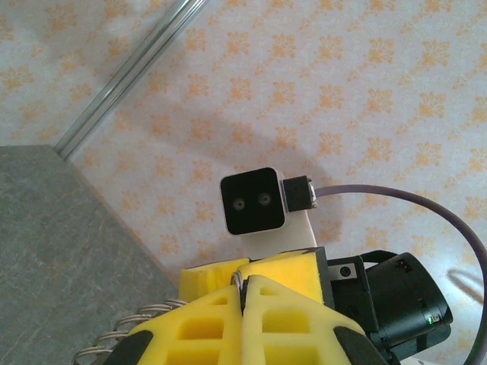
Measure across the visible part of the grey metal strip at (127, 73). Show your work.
Actual size ≈ 3.8 cm
Edge pixels: (121, 68), (135, 80)
Apparent size = √((135 - 121)² + (80 - 68)²) = 18 px
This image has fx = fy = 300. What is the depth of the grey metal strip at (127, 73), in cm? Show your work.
Distance from the camera = focal length × actual size / apparent size = 300 × 3.8 / 18 = 63.3 cm
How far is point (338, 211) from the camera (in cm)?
63.3
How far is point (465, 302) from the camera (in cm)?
61.2
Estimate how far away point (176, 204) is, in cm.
70.2
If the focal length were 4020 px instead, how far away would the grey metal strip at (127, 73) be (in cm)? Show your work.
Distance from the camera = focal length × actual size / apparent size = 4020 × 3.8 / 18 = 848.7 cm
